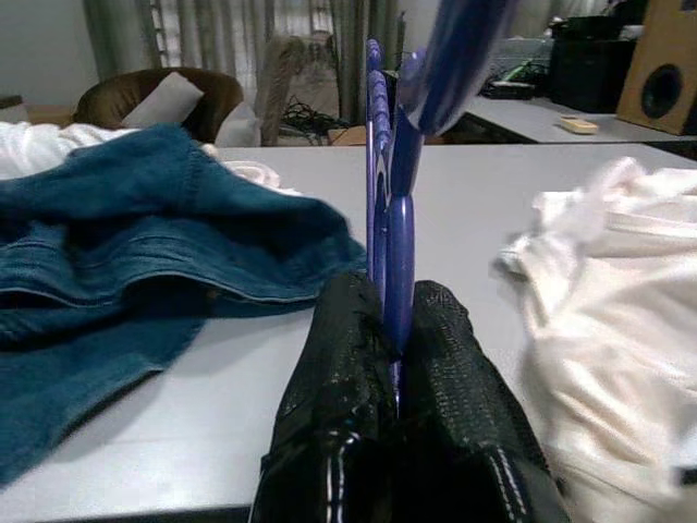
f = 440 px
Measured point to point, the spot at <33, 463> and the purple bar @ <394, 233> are 25 centimetres apart.
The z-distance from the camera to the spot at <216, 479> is 22 centimetres.
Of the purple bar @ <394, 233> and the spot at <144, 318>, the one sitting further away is the spot at <144, 318>.
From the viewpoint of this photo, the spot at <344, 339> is 7 centimetres away.
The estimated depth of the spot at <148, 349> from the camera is 29 centimetres.
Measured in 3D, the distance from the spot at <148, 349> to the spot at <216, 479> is 11 centimetres.
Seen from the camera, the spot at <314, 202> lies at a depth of 35 centimetres.
